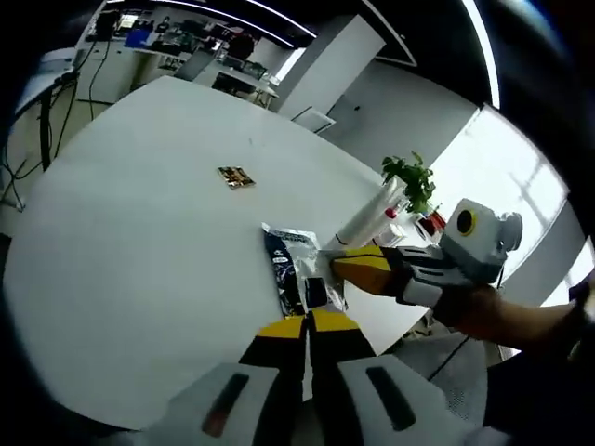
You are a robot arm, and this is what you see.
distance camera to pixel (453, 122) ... 1.8 m
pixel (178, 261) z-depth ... 0.2 m
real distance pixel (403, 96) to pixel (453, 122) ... 1.0 m
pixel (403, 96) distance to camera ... 2.4 m
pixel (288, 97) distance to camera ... 2.4 m
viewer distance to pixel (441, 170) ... 2.0 m
